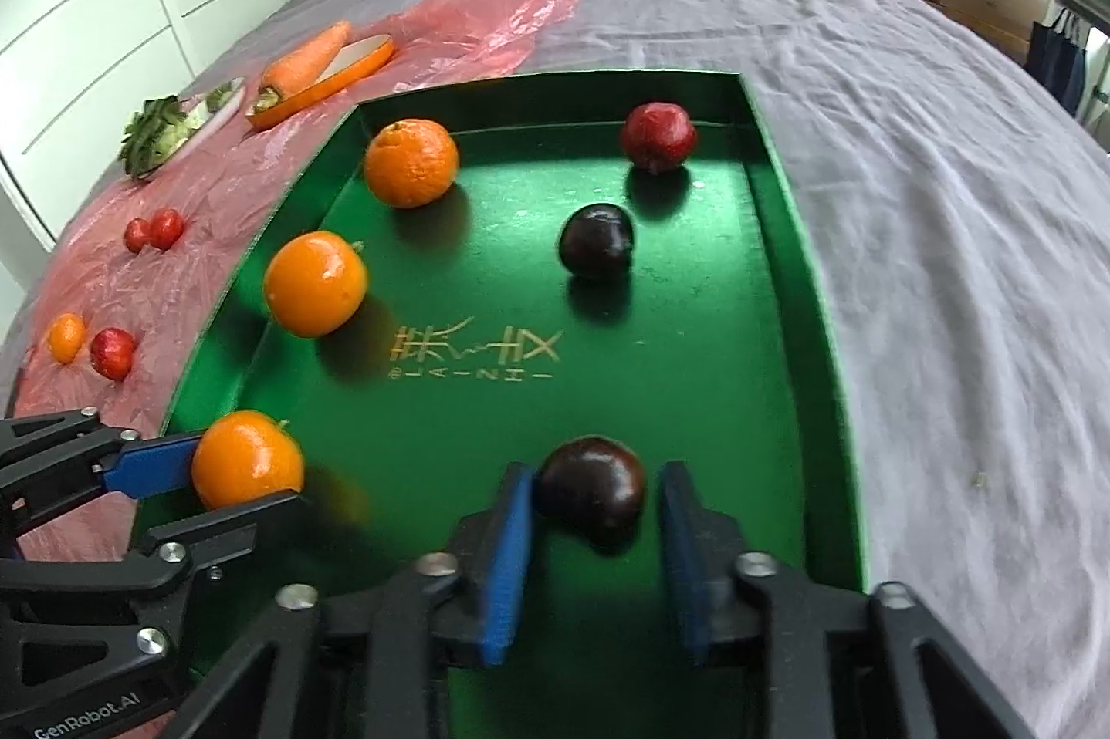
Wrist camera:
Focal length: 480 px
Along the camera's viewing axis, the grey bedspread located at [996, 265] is 149 millimeters out.
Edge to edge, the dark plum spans 27 millimeters.
